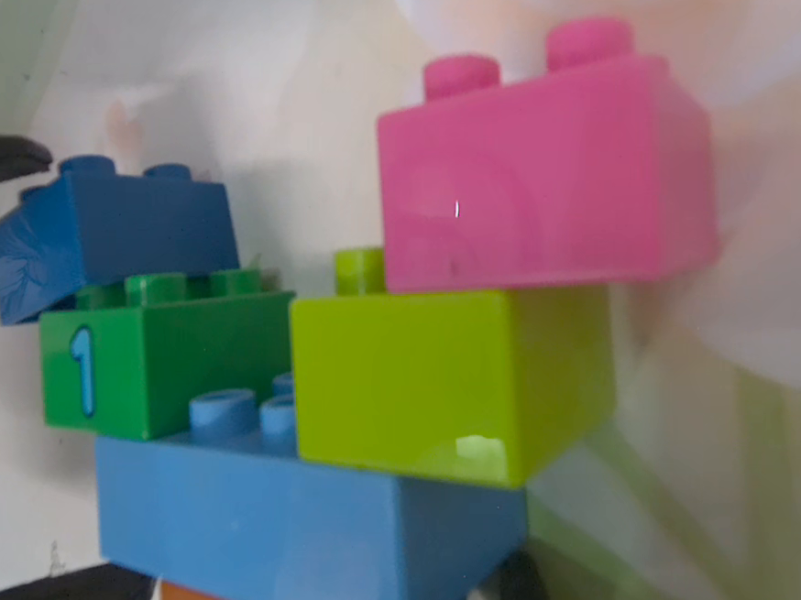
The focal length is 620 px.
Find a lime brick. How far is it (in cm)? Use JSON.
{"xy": [452, 387], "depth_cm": 6.9}
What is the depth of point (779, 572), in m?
0.08
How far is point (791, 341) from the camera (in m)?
0.08
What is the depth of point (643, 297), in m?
0.09
